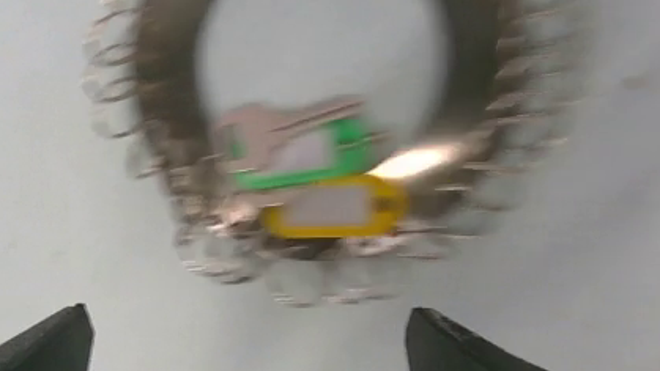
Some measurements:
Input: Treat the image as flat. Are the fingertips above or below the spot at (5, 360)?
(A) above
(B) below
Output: (A) above
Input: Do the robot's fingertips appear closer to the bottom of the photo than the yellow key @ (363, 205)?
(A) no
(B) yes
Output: (B) yes
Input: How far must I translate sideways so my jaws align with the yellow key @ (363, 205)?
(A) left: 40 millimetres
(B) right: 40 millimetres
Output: (B) right: 40 millimetres
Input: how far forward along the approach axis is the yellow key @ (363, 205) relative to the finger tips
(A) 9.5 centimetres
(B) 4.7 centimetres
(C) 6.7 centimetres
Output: (C) 6.7 centimetres
